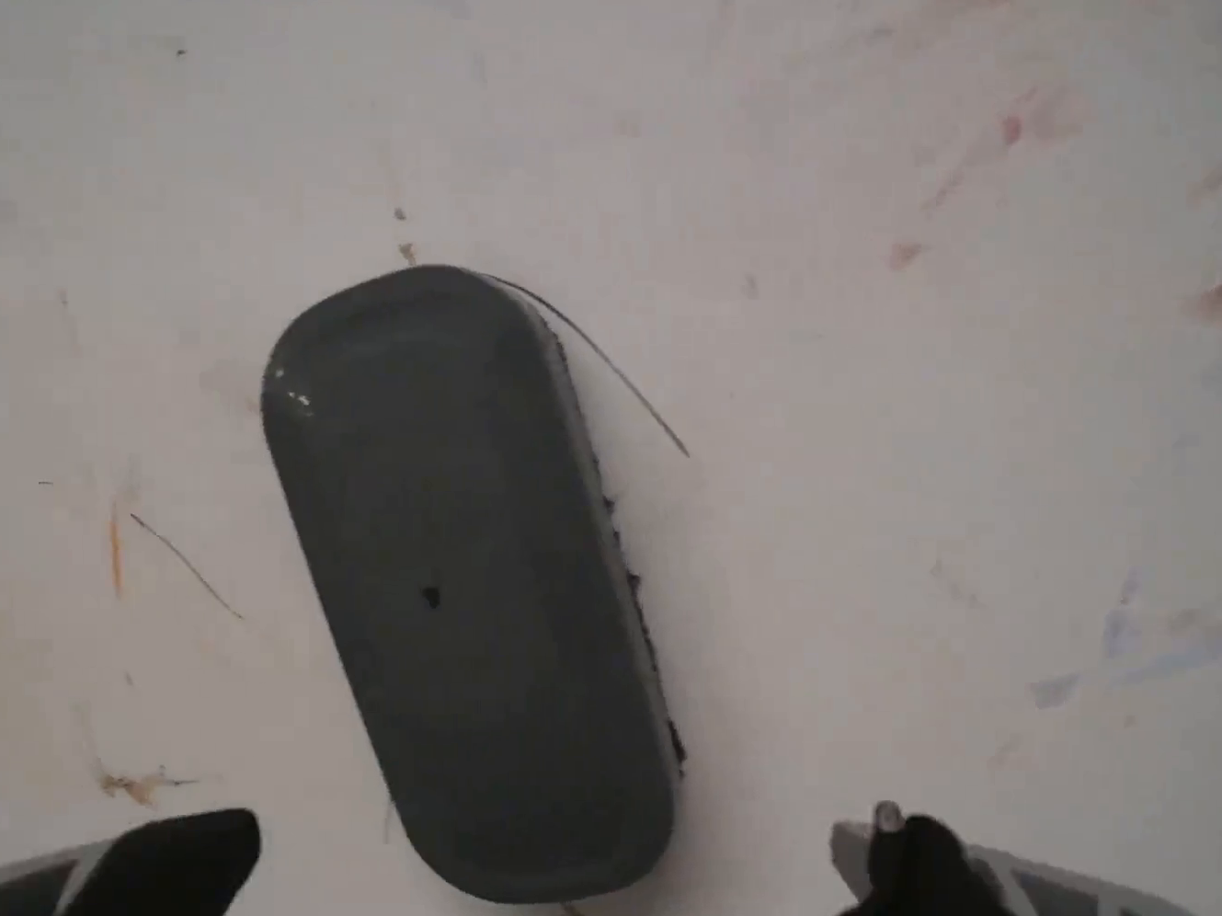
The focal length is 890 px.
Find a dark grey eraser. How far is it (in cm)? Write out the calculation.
Position in the image: (418, 409)
Opposite edges: (378, 277), (567, 900)
Span in pixels = √((567 - 378)² + (900 - 277)²) = 651 px
True span ≈ 12.5 cm
Depth = focal length × true span / span in pixels = 890 × 12.5 / 651 = 17.1 cm
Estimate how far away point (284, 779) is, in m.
0.219
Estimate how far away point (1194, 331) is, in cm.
14.2
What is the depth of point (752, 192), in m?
0.156
